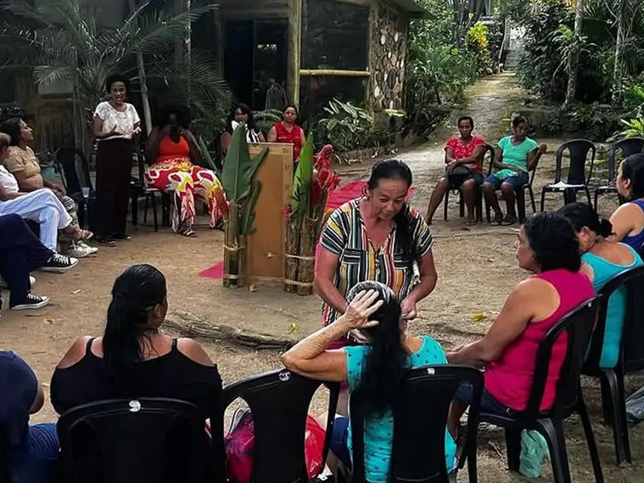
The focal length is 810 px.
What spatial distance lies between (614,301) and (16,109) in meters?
8.60

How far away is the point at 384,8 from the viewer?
49.5 feet

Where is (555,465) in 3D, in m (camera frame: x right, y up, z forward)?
(0.81, -0.79, 2.92)

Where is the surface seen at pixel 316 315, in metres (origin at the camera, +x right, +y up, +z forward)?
(-0.04, -0.49, 5.43)

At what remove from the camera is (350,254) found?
3.39m

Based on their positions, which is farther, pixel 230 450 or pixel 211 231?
pixel 211 231

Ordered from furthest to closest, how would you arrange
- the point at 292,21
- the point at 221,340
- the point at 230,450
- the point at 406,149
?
the point at 406,149
the point at 292,21
the point at 221,340
the point at 230,450

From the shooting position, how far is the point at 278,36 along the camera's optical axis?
487 inches

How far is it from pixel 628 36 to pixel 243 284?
34.6 feet

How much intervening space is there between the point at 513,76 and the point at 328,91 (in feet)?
28.7

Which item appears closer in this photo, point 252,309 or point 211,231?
point 252,309

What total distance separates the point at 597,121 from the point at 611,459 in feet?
37.7

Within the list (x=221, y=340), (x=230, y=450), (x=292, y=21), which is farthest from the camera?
(x=292, y=21)

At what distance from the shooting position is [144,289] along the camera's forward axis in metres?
2.41

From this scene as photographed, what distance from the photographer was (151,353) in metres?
2.43

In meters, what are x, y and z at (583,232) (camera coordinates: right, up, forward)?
(1.12, 0.04, 3.61)

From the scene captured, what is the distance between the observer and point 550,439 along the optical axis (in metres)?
2.96

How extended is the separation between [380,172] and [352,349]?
95 cm

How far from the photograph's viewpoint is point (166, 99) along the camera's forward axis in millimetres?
10533

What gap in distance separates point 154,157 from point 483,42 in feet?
50.2

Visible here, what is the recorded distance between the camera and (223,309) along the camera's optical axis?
5.53 m

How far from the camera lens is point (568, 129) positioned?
14.8 m
